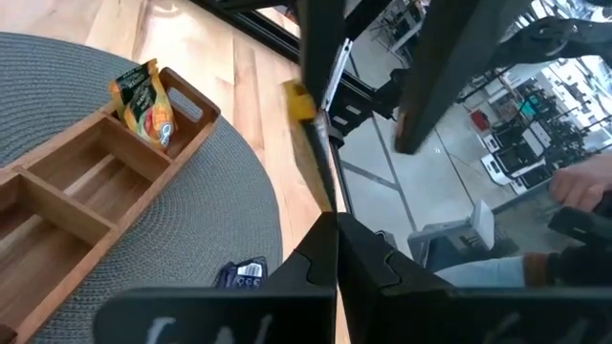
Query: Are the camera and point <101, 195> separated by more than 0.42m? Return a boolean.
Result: False
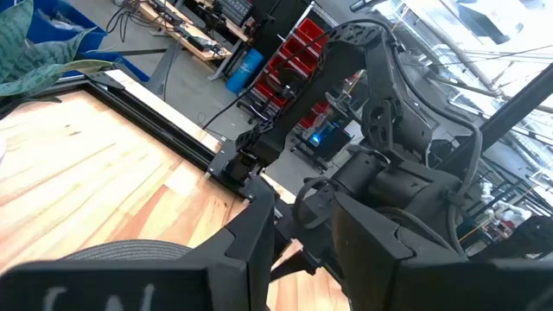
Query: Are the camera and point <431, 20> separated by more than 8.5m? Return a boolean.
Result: False
